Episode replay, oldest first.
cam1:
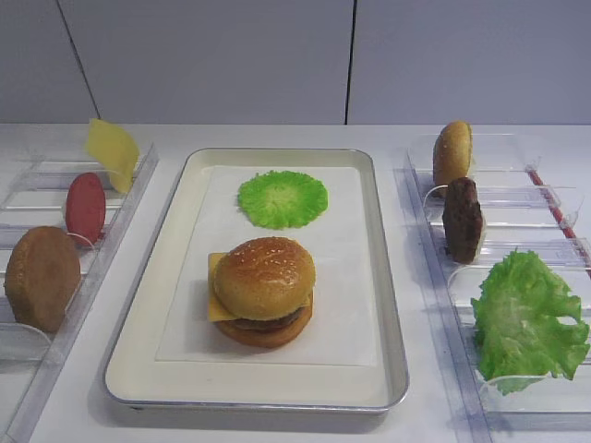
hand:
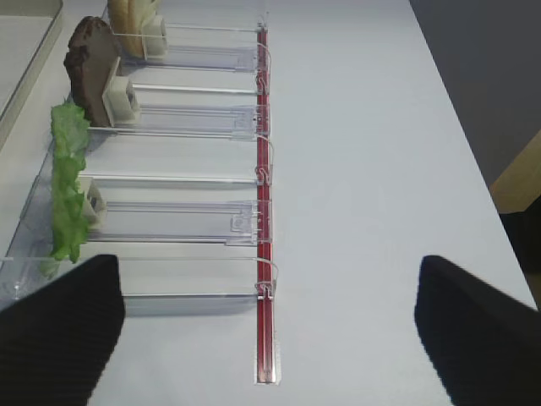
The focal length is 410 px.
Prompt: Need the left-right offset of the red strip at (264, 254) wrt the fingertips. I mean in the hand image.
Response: left by 5 millimeters

